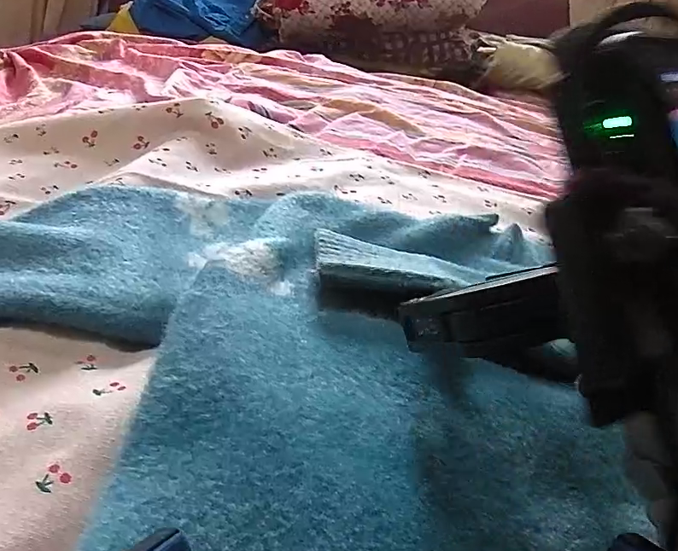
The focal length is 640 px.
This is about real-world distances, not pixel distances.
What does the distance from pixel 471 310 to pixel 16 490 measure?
0.578ft

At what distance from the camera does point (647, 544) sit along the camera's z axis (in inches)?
4.39

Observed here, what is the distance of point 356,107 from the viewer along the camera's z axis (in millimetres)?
766

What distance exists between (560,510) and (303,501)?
0.09m

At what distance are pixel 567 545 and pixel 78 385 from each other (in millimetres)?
195

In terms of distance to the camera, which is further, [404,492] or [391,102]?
[391,102]

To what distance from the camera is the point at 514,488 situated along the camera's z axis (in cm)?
20.8

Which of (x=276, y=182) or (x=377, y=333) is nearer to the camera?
(x=377, y=333)

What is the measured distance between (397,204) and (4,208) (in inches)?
11.79

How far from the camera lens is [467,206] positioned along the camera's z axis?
53.7 centimetres

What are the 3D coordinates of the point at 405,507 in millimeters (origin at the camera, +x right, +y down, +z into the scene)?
(20, 72, 188)

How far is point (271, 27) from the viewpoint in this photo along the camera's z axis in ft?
5.25

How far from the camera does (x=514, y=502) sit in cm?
20.2

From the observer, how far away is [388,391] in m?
0.24

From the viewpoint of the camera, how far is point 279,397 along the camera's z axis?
21.8 cm

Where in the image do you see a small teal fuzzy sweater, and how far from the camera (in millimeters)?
[359,412], 226 millimeters

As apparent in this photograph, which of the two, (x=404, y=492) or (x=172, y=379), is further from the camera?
(x=172, y=379)

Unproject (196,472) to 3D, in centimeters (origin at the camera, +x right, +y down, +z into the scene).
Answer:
(-4.4, 5.9, 18.5)
